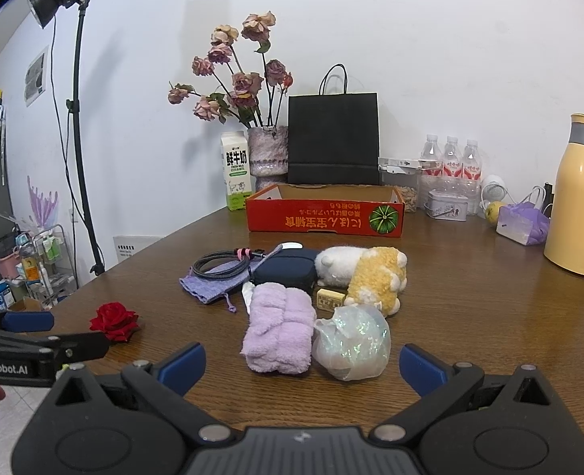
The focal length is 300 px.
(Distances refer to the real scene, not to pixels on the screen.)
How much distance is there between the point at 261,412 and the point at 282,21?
1.040m

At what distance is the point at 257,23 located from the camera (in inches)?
21.40

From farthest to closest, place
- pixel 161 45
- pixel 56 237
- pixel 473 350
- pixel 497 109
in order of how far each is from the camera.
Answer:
pixel 56 237
pixel 161 45
pixel 497 109
pixel 473 350

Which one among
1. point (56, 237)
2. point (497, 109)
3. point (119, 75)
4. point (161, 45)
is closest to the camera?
point (497, 109)

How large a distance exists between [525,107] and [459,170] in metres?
0.335

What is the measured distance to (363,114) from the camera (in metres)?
0.720

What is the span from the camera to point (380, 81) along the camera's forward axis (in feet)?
2.547

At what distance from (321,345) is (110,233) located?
1465 millimetres

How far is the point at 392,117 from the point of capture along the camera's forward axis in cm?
80.0

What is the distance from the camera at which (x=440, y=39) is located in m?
0.667

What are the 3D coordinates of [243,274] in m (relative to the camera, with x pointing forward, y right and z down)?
(0.418, -0.069, 0.052)

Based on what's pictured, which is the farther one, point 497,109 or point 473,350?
point 497,109

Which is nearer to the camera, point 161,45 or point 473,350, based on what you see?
point 473,350

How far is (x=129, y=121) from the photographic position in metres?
1.091

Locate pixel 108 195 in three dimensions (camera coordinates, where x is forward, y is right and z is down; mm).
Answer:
(1251, -895, -234)

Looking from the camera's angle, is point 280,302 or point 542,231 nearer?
point 280,302

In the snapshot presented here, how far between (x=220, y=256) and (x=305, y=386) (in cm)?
30.2

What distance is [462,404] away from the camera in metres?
0.062

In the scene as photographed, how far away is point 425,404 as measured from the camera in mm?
60

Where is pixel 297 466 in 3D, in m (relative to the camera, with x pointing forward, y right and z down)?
(0.041, 0.001, 0.040)

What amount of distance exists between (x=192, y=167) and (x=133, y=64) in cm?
59.6

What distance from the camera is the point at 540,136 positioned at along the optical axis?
0.641 meters

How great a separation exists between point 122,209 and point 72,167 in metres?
0.492
